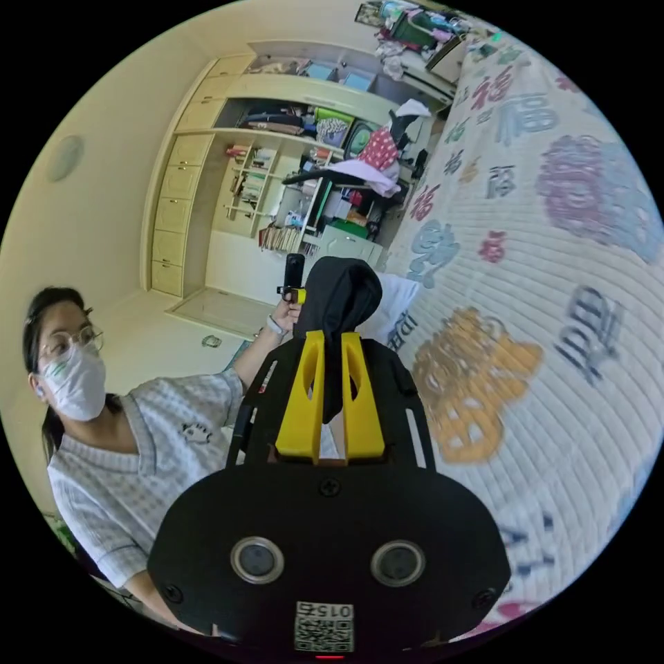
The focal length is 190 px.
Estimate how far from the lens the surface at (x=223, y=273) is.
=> Looks like 7.4 ft.
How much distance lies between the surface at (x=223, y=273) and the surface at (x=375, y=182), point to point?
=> Best guess: 7.5 ft.
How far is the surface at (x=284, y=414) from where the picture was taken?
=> Estimated at 0.2 ft.
